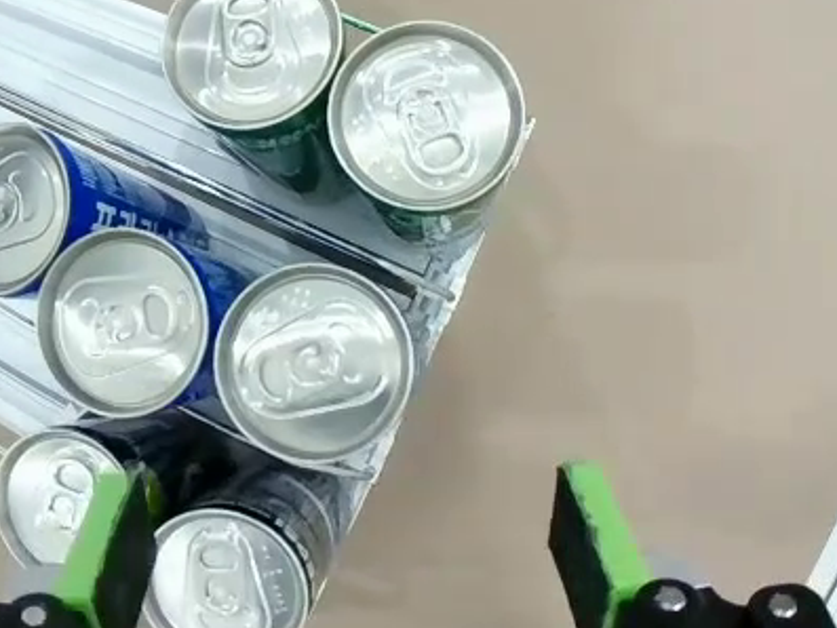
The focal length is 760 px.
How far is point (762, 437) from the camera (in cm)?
31.2
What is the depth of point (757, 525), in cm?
30.7
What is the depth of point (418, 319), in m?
0.32
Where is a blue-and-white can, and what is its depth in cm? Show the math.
Pixel: (131, 308)
Endpoints: (106, 413), (159, 238)
Size in the image = sqrt((159 - 106)^2 + (413 - 238)^2) = 183 px
Real size ≈ 5.1 cm
Distance = focal length * real size / size in the image = 760 * 5.1 / 183 = 21.2 cm
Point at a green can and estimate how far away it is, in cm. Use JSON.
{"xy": [254, 38], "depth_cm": 20.5}
